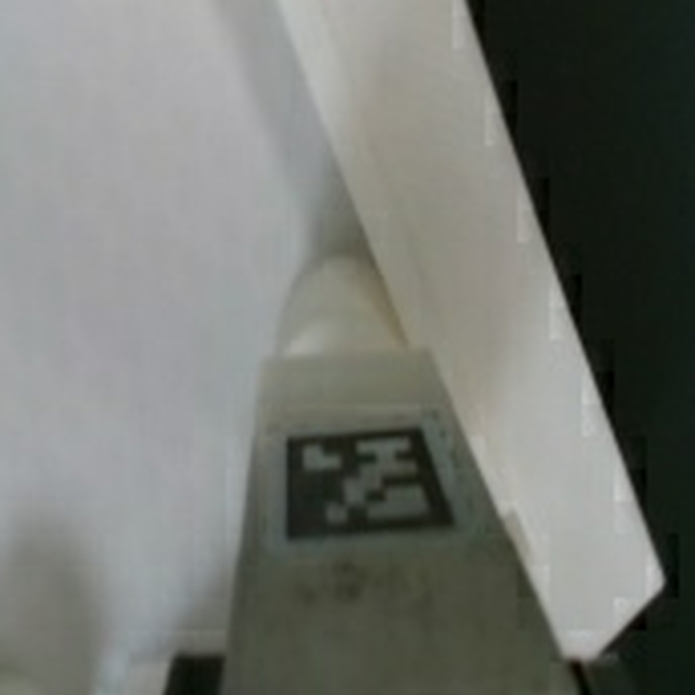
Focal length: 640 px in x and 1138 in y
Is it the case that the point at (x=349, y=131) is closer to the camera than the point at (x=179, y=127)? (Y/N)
Y

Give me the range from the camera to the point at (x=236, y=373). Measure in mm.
154

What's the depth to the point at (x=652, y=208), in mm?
146

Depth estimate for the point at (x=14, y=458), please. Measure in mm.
160

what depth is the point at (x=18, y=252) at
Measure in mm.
150

